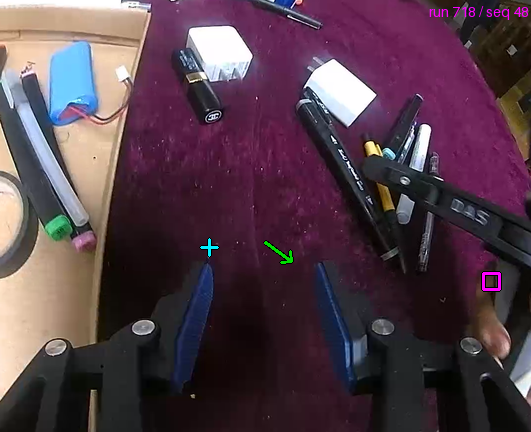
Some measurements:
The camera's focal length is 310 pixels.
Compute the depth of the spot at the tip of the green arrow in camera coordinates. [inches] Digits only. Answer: 7.6
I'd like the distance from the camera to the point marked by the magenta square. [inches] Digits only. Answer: 5.6
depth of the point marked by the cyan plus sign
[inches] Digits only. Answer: 7.0
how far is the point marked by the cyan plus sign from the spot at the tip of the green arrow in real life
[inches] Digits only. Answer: 2.1
